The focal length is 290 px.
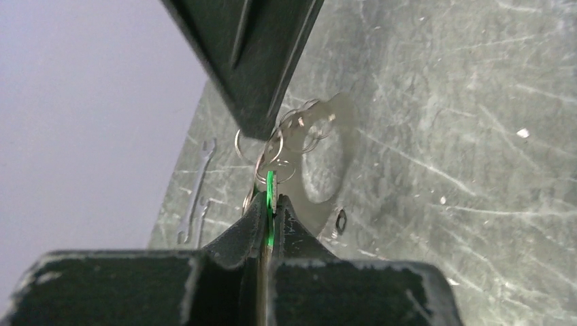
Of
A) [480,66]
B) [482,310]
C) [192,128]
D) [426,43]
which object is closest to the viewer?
[482,310]

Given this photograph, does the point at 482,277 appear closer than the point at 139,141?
Yes

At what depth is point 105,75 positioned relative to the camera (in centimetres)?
56.5

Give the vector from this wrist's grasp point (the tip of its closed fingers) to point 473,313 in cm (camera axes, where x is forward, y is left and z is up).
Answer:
(13.9, -19.1, -13.1)

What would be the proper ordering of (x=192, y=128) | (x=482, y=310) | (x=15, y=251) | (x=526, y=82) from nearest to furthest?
(x=482, y=310) < (x=526, y=82) < (x=15, y=251) < (x=192, y=128)

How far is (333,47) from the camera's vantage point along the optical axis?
1.666ft

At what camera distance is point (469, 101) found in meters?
0.35

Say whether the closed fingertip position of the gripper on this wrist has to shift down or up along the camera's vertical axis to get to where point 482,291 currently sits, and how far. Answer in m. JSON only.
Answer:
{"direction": "down", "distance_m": 0.109}

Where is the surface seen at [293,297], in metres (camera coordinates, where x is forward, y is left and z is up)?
(0.031, -0.001, -0.014)

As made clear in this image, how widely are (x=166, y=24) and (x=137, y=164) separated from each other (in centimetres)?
31.1

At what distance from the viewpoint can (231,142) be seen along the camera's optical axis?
1.951ft

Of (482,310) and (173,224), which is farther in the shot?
(173,224)

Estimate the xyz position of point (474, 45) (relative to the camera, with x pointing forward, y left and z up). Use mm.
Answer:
(366, -235, 150)

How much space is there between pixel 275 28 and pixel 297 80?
1.432ft

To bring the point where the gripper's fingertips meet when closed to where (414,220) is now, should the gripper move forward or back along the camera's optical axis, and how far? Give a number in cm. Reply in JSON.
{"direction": "forward", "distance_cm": 19.8}

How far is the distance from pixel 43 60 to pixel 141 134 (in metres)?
0.20

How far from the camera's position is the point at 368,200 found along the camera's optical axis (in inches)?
15.26

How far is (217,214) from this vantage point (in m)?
0.55

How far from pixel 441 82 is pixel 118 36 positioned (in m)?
0.59

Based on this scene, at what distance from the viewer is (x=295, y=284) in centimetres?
3.2

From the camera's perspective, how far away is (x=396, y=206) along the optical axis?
1.194 ft

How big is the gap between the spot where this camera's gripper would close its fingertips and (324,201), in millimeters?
286

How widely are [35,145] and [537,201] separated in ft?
2.35

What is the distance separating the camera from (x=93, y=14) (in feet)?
1.76

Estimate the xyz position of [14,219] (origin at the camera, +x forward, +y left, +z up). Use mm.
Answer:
(494, 465, -93)

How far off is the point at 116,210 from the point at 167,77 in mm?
310

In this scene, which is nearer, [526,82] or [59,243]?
[526,82]
